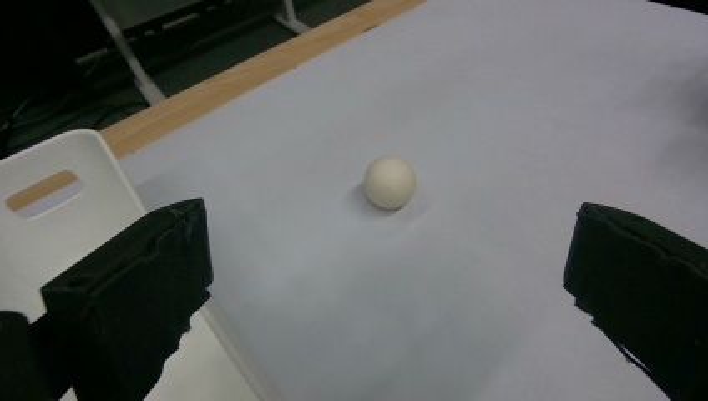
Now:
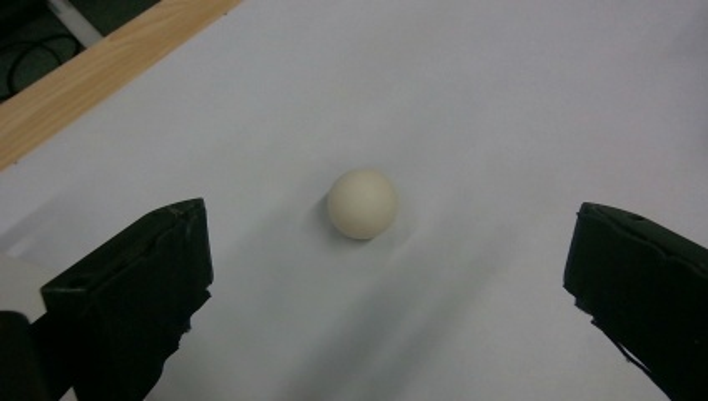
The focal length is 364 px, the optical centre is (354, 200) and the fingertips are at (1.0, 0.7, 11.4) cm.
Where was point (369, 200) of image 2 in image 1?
[395, 176]
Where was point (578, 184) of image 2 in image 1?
[571, 190]
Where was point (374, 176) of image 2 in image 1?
[399, 162]
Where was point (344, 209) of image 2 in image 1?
[375, 181]
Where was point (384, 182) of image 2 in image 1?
[407, 167]
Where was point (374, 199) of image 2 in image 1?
[399, 176]
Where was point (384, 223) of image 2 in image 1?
[406, 194]
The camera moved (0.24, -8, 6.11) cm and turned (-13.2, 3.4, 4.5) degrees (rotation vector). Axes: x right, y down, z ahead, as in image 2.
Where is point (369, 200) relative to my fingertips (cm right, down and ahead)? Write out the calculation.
Match in image 1: (395, 176)
Lens distortion: small
Without the rotation = (395, 176) rotated by (13.2, -3.4, -4.5) degrees = (369, 87)
Shift in y = 87 - 200 = -113 px
Pixels from centre = 87 - 200 = -113 px
Depth = (focal length · move down - pixels from centre · move ahead) / shift = (364 · (-8) - (-113) · 6.11) / (-113) = (-2912 - (-690.43)) / (-113) = -2221.57 / (-113) = 19.7 cm
Right of the camera = (x - centre x) · depth / focal length = (369 - 354) · 19.7 / 364 = 0.8 cm
Down from the camera = (y - centre y) · depth / focal length = (200 - 200) · 19.7 / 364 = 0.0 cm
From the fingertips = (right, down, depth) - fingertips = (0.8, 0.0, 19.7) - (1.0, 0.7, 11.4) = (-0.2, -0.7, 8.3) cm
Between the fingers? no
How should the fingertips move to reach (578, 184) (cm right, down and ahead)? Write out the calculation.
Match in image 1: (571, 190)
Lens distortion: small
Without the rotation = (571, 190) rotated by (13.2, -3.4, -4.5) degrees = (546, 89)
Shift in y = 89 - 184 = -95 px
Pixels from centre = 89 - 200 = -111 px
Depth = (focal length · move down - pixels from centre · move ahead) / shift = (364 · (-8) - (-111) · 6.11) / (-95) = (-2912 - (-678.21)) / (-95) = -2233.79 / (-95) = 23.5 cm
Right of the camera ≈ 14.6 cm
Down from the camera ≈ -1.1 cm
From the fingertips = (right, down, depth) - fingertips = (14.6, -1.1, 23.5) - (1.0, 0.7, 11.4) = (13.6, -1.8, 12.1) cm
Between the fingers? no
